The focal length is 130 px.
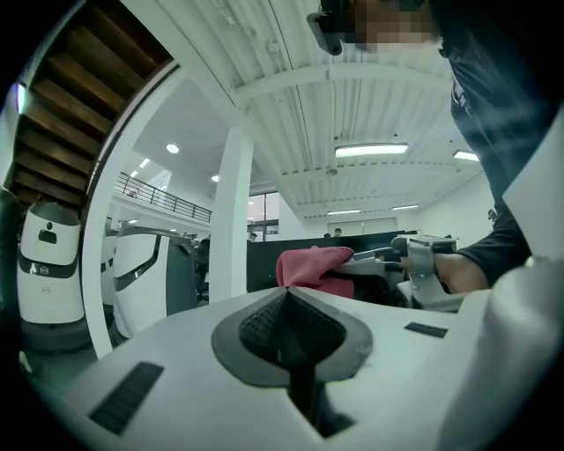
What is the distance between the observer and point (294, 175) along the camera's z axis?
2939 millimetres

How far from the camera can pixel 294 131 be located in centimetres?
185.6

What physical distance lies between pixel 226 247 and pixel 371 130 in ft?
8.547

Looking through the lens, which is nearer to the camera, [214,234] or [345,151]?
[214,234]

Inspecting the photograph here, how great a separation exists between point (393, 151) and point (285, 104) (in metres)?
1.768

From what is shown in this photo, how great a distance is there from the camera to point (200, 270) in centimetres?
184.0

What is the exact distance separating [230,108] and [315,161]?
185.6 cm

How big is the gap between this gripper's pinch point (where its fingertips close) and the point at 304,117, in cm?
215.1

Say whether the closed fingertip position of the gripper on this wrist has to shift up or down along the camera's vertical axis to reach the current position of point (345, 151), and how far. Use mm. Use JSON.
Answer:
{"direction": "up", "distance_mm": 1099}

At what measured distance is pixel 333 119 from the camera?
1590 millimetres

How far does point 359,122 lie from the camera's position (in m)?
1.590

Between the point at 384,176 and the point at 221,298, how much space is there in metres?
4.062

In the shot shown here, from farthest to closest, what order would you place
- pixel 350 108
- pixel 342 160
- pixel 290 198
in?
pixel 290 198, pixel 342 160, pixel 350 108

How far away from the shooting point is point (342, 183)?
3.396 meters

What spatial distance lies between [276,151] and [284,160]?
30.1cm

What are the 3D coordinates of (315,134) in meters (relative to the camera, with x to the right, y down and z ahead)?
(0.469, -1.403, 1.900)

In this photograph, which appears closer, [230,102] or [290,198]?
[230,102]

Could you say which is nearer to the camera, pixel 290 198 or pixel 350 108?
pixel 350 108

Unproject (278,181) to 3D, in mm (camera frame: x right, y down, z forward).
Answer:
(-150, -871, 2802)

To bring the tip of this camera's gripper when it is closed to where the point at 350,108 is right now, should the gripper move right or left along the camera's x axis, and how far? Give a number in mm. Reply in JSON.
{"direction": "right", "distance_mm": 872}

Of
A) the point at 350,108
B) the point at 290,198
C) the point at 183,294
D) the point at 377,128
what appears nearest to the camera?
the point at 183,294

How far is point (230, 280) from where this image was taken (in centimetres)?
96.0

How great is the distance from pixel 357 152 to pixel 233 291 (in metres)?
2.362

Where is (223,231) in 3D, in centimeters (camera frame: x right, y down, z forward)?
(-53.4, 8.5, 107.7)

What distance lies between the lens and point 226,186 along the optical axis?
118.4 cm

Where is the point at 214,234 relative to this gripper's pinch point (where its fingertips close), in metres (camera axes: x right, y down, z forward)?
(-0.640, 0.066, 0.987)

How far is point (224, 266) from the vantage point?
39.45 inches
